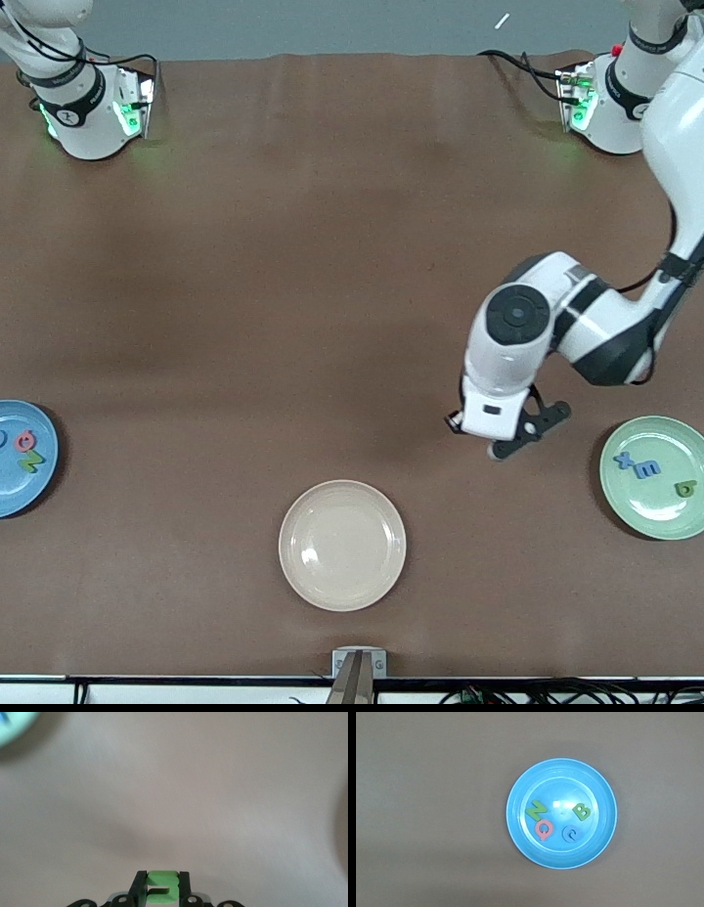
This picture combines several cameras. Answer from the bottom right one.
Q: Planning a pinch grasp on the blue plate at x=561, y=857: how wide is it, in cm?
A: 19.8 centimetres
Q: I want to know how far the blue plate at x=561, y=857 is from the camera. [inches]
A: 22.5 inches
